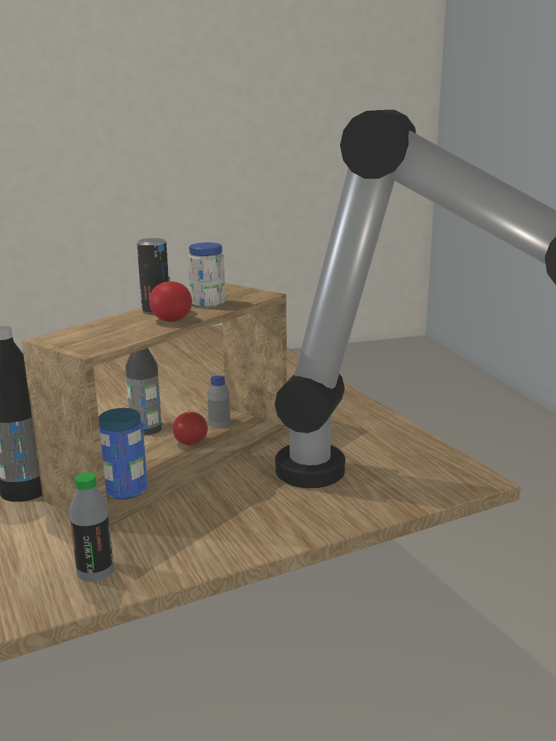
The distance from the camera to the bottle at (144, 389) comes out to 156 cm.
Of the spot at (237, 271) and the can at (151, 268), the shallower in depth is the can at (151, 268).
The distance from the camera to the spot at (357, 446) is 153 cm.
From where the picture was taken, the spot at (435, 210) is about 491 cm away.
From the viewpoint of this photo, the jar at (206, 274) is 139 cm away.
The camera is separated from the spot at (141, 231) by 445 cm.
